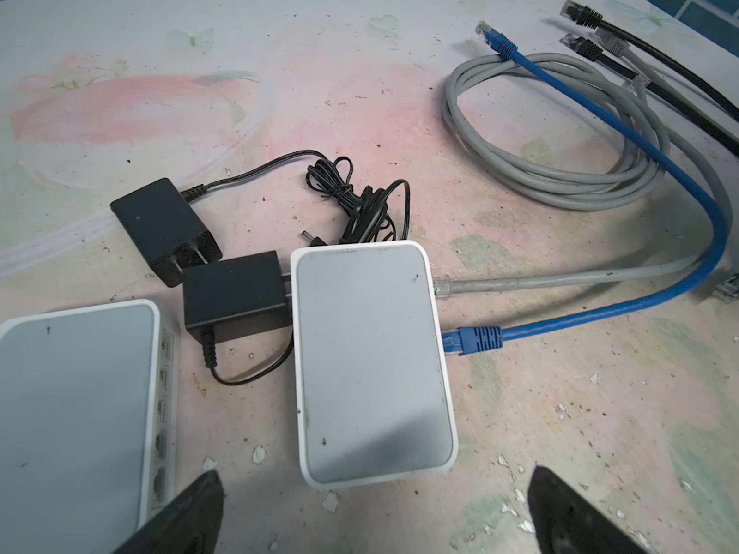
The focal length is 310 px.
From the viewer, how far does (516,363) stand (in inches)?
7.13

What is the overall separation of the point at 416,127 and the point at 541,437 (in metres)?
0.241

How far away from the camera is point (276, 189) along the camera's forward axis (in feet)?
0.764

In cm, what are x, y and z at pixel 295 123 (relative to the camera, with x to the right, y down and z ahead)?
(-6.1, -11.8, 26.9)

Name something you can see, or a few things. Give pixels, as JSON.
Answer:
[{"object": "grey cable", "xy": [517, 283]}, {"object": "blue cable", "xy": [472, 340]}]

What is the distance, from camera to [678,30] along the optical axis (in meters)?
0.419

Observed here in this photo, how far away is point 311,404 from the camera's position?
133mm

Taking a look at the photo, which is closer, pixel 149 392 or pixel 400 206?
pixel 149 392

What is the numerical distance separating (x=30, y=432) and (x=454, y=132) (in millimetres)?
320

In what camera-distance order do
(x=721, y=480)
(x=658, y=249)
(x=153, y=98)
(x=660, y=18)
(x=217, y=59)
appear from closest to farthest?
(x=721, y=480), (x=658, y=249), (x=153, y=98), (x=217, y=59), (x=660, y=18)

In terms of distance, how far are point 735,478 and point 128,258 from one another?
37.0 cm

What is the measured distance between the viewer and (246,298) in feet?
0.525

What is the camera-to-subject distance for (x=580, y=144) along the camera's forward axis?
290 mm

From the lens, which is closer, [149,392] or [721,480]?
[149,392]

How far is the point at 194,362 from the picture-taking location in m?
0.168

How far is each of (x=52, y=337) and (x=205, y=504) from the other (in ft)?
0.427

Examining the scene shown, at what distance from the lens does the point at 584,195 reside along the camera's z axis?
0.243 metres

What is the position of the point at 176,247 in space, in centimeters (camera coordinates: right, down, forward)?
(-10.5, -1.4, 17.2)
